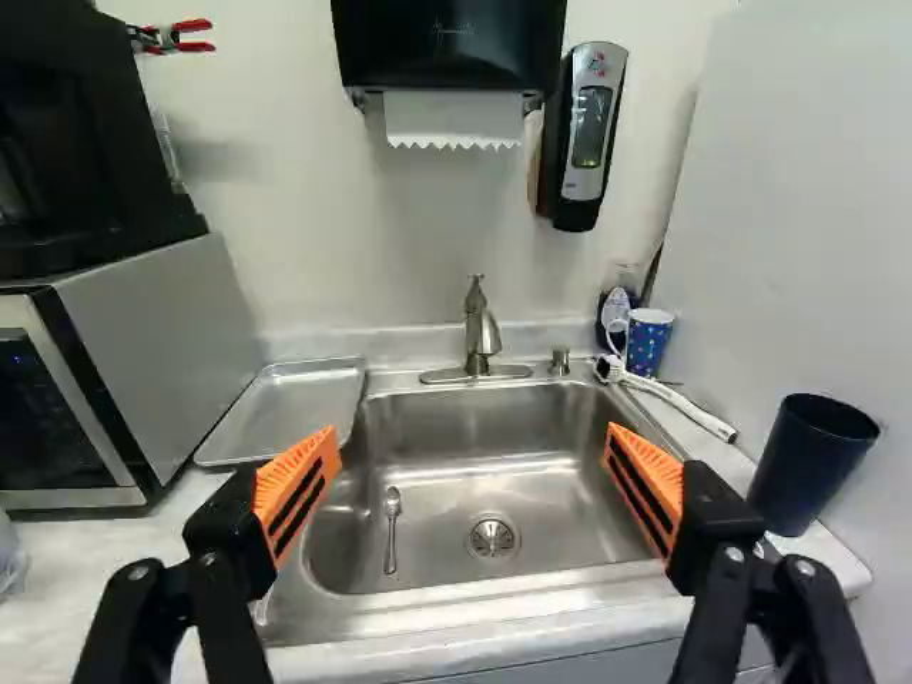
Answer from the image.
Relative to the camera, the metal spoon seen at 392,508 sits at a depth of 697 mm.
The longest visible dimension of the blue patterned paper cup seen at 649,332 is 145 mm.
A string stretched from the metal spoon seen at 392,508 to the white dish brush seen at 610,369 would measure 539 mm.
